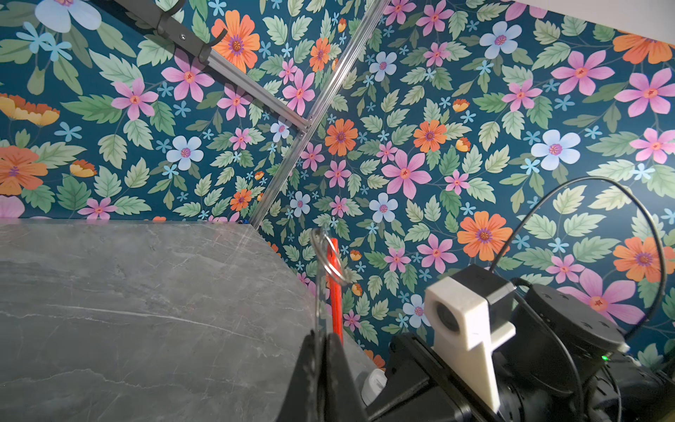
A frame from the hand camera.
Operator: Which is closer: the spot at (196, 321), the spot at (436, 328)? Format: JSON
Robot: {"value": "spot at (436, 328)"}
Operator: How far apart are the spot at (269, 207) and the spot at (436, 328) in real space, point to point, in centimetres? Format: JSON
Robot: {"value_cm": 81.0}
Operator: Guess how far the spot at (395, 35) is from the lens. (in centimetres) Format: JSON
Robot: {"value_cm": 74.1}
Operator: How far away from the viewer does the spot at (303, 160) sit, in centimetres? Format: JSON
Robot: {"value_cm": 87.4}
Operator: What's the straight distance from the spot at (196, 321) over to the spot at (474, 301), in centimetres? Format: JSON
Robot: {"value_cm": 47.1}
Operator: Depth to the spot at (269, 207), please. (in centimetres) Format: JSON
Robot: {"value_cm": 91.5}
